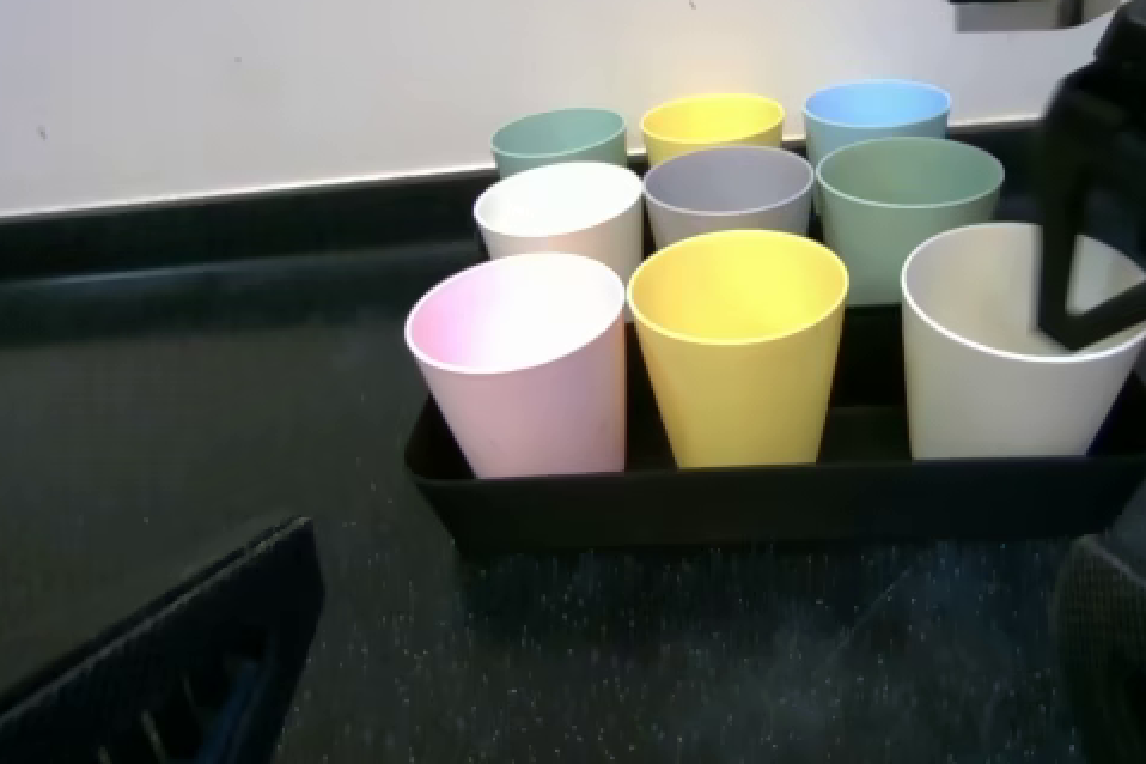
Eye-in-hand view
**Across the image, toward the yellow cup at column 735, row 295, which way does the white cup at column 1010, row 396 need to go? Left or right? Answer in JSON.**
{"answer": "left"}

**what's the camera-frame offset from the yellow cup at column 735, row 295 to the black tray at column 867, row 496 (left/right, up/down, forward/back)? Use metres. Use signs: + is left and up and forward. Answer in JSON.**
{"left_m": -0.041, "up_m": -0.071, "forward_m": -0.036}

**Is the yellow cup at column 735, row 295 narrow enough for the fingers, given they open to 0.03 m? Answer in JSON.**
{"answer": false}

